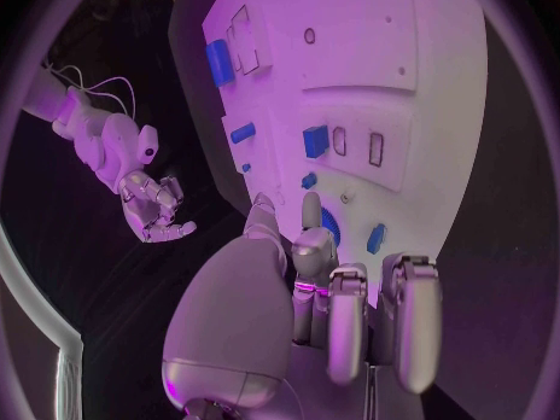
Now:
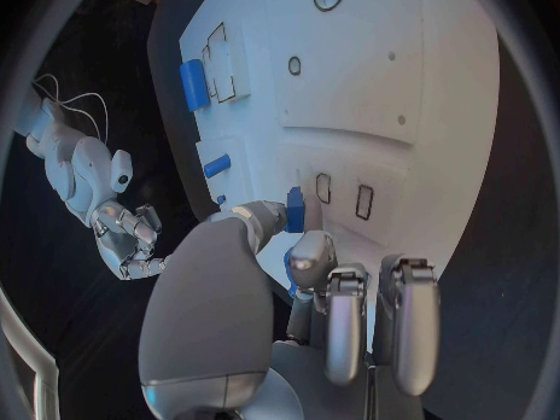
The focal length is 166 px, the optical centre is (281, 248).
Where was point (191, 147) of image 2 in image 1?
[216, 122]
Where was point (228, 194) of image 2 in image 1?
[253, 162]
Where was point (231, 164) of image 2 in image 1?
[255, 132]
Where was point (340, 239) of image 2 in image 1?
[356, 191]
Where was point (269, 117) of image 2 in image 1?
[290, 84]
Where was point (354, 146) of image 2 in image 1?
[364, 100]
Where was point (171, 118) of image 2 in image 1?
[197, 98]
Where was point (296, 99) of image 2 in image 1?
[312, 64]
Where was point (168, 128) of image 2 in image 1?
[193, 108]
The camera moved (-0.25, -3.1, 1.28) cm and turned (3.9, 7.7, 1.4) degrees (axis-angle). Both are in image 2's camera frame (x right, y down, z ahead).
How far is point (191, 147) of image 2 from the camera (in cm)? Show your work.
In image 1: (216, 122)
Lens distortion: too large to triangulate
Depth by eye ≈ 30.3 cm
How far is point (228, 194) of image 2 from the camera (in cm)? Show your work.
In image 1: (253, 162)
Lens distortion: too large to triangulate
Depth by eye ≈ 25.5 cm
